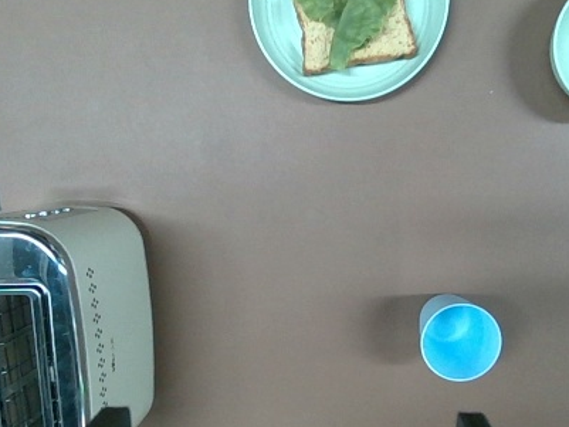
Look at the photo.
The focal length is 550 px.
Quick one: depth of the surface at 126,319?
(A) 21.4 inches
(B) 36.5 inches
A
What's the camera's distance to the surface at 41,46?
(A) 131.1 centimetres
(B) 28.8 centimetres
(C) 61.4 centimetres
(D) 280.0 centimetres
C
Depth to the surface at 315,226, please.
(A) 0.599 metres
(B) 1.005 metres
A
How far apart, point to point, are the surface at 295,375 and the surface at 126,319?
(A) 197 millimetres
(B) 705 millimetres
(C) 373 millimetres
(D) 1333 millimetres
A
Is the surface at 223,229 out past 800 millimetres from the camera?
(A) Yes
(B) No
B
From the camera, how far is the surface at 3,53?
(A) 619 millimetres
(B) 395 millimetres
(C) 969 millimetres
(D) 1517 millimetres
A
